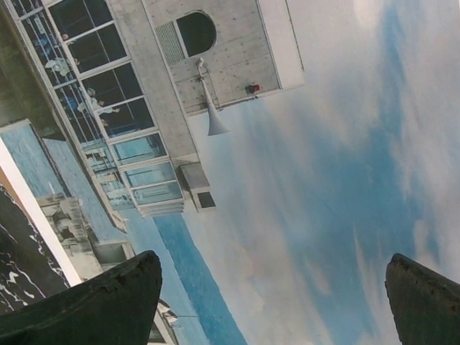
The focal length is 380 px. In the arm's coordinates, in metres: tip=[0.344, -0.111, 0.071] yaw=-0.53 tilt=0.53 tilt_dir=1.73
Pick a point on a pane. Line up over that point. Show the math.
Pane: pixel (144, 148)
Where the gripper would land: (307, 209)
Gap right in the image: about -0.093 m
Gap up in the image: about 0.021 m
Image right, in the arm's axes = (cos(yaw), sin(yaw)) = (cos(-0.53), sin(-0.53)) = (0.863, -0.506)
Image up, in the arm's axes = (-sin(yaw), cos(yaw)) = (0.506, 0.863)
Move = gap right * image right + gap up * image up = -0.093 * (0.863, -0.506) + 0.021 * (0.506, 0.863) = (-0.070, 0.065) m
New position = tip + move = (0.344, -0.111) + (-0.070, 0.065) = (0.274, -0.046) m
Length of the move = sqrt((-0.070)^2 + 0.065^2) = 0.096 m
Lined up before moving (within 0.02 m)? 0.096 >= 0.02, so no
